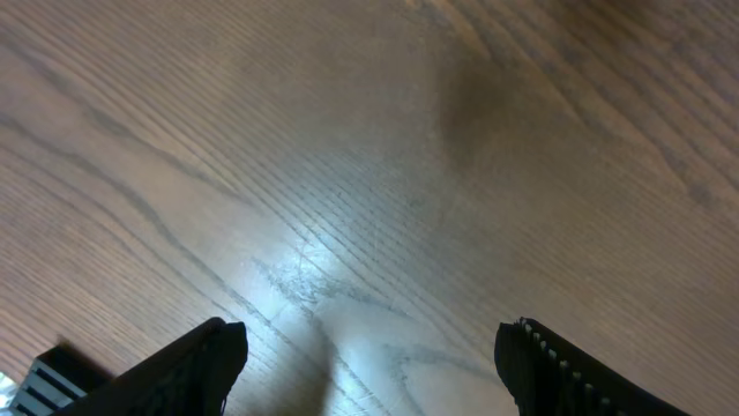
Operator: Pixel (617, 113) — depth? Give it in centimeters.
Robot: about 24.8 cm
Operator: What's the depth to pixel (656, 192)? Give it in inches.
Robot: about 9.9 in
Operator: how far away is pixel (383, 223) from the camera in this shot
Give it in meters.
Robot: about 0.276 m
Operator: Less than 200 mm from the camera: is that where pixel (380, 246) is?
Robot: no
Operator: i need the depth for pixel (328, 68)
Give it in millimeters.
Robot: about 265 mm
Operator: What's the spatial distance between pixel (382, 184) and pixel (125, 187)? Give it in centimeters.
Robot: about 20.5 cm
